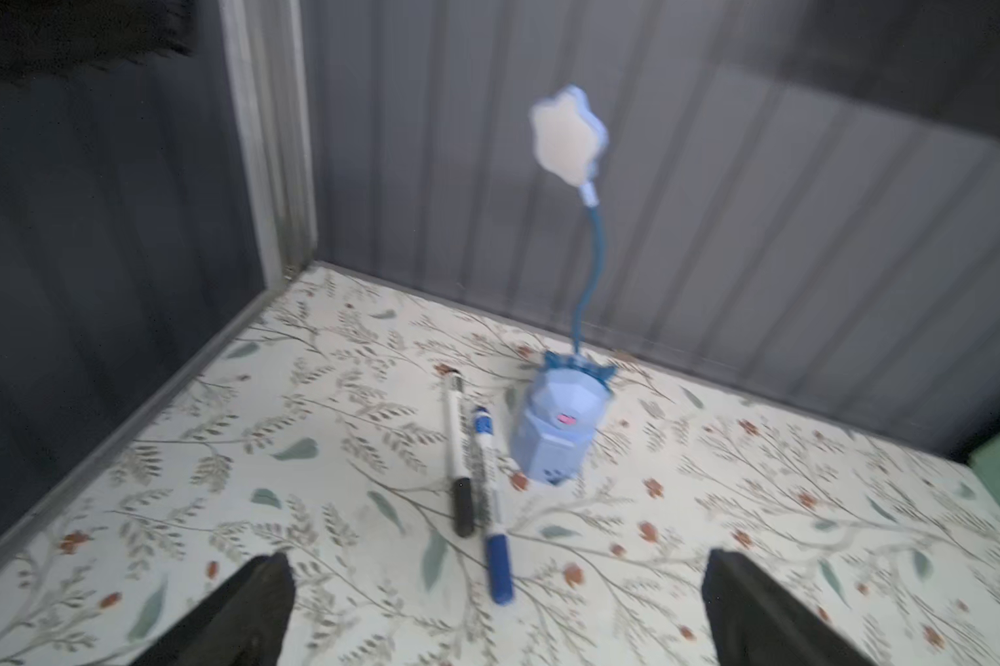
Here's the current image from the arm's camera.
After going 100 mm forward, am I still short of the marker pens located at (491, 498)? Yes
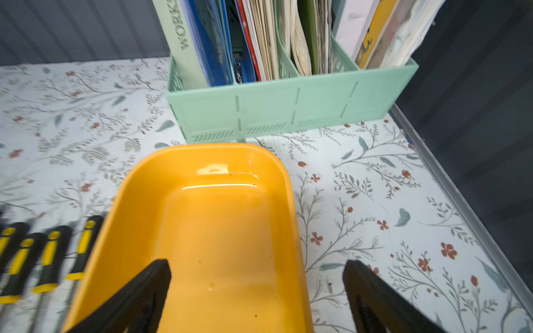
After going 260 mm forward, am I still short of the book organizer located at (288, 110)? No
